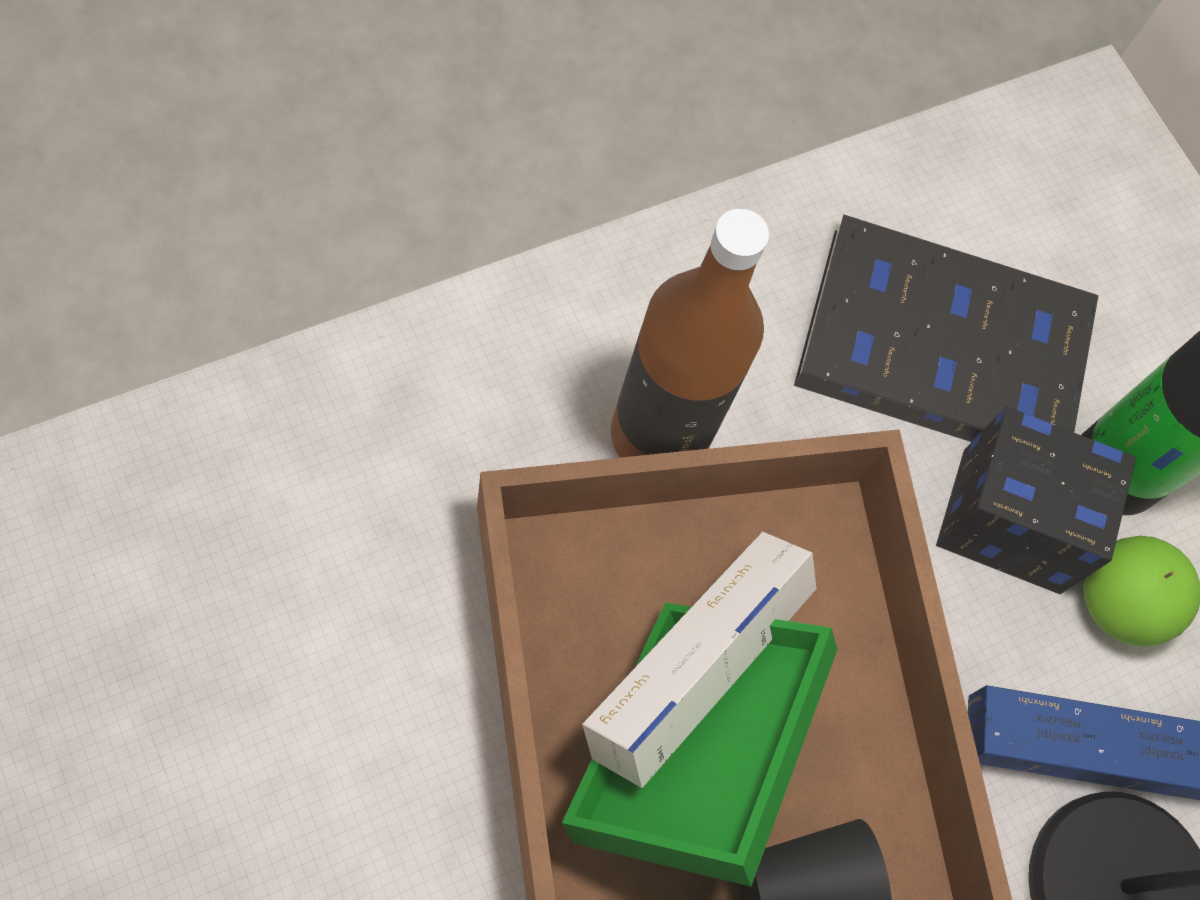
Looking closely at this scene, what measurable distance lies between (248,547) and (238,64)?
1.133 metres

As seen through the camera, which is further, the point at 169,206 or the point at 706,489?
the point at 169,206

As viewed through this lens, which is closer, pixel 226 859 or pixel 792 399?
pixel 226 859

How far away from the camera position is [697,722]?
3.068 feet

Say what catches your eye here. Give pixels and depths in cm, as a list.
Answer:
- bottle (694, 347): 88.1 cm
- box (1037, 501): 100.0 cm

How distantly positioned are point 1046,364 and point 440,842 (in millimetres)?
580

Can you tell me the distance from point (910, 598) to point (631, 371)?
0.828 ft

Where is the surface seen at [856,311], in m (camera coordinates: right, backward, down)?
(0.198, -1.110, -0.107)

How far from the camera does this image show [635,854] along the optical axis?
0.893 m

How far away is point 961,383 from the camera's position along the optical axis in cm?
109.8

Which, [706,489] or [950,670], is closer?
[950,670]

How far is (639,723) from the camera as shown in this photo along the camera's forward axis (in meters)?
0.898

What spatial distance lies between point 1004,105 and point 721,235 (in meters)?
0.540

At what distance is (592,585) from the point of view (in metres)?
1.030

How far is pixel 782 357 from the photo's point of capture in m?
1.118

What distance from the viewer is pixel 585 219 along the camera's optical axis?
1924mm

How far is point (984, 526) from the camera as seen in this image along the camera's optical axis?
1015 mm

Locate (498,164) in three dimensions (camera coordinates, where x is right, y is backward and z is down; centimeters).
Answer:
(-13.7, -193.9, -38.6)
